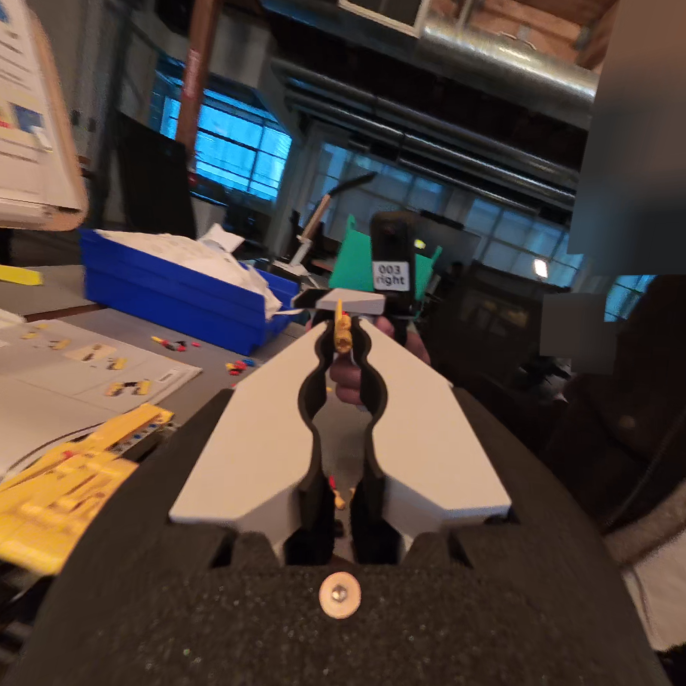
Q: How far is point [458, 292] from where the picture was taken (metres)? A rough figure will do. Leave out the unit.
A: 1.40
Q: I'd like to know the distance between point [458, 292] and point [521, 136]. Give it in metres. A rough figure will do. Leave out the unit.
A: 4.84
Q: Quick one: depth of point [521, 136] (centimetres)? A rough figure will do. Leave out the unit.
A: 490
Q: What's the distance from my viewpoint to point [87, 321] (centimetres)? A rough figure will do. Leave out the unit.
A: 47
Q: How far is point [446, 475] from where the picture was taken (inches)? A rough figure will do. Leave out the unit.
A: 3
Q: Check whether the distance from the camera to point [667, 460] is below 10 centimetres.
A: No.
